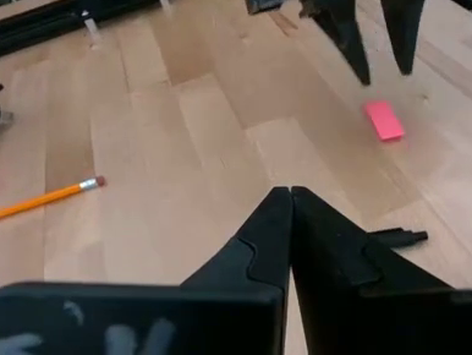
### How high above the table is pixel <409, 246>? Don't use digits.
zero centimetres

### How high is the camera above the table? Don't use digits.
twenty-six centimetres

